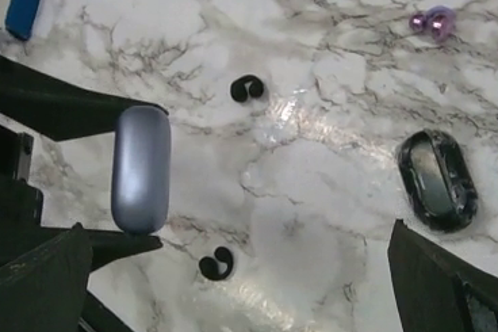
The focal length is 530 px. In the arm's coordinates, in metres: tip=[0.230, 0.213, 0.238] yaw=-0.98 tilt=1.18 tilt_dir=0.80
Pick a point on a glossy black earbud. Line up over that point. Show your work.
Glossy black earbud: at (209, 267)
Spot straight below the gripper: (406, 278)
Error right in the picture ≈ -0.144 m
Error up in the picture ≈ 0.013 m
Picture right, in the arm's axes = (cos(yaw), sin(yaw)) = (cos(-0.98), sin(-0.98)) = (0.557, -0.830)
Picture up, in the arm's axes = (-sin(yaw), cos(yaw)) = (0.830, 0.557)
Move = error right × picture right + error up × picture up = -0.144 × (0.557, -0.830) + 0.013 × (0.830, 0.557) = (-0.069, 0.127) m
New position = tip + move = (0.230, 0.213) + (-0.069, 0.127) = (0.161, 0.340) m
Distance to move = √((-0.069)² + 0.127²) = 0.145 m
Lined up before the move (within 0.02 m)? 0.145 ≥ 0.02, so no
